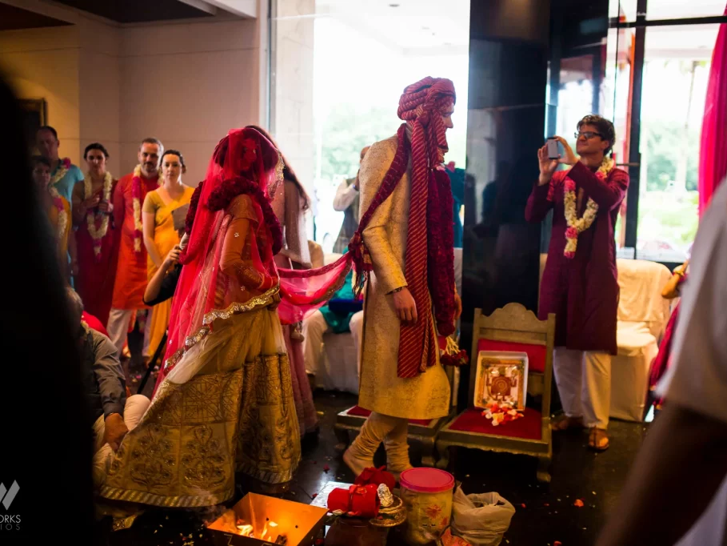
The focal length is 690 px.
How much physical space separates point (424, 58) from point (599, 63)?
180 cm

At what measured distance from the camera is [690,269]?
0.74m

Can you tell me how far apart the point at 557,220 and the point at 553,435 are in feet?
4.20

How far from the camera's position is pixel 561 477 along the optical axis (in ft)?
11.6

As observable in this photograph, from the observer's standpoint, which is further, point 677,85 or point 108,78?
point 108,78

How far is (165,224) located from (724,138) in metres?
4.48

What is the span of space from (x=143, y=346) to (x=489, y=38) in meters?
3.64

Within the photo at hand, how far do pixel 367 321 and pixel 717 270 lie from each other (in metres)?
2.43

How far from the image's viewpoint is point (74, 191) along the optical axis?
5607mm

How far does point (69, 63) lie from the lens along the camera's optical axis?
22.4 ft

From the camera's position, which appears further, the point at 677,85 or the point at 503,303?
the point at 677,85

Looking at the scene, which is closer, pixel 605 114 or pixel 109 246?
pixel 605 114

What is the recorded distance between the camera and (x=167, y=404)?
2827 mm

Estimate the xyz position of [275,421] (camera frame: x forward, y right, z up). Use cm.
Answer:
(305, -39, -66)

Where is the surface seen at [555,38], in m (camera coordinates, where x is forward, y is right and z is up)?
(4.09, 1.13, 1.37)

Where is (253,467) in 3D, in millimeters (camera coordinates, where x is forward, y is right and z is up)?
(3113, -495, -876)

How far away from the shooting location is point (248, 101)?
663cm

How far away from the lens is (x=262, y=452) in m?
3.09

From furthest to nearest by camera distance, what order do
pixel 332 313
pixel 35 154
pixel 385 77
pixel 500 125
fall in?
pixel 385 77, pixel 332 313, pixel 500 125, pixel 35 154

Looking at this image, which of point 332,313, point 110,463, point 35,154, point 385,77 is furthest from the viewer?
point 385,77

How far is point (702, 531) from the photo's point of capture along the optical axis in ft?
2.68

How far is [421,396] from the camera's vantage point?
3.01m

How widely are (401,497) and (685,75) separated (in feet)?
15.1
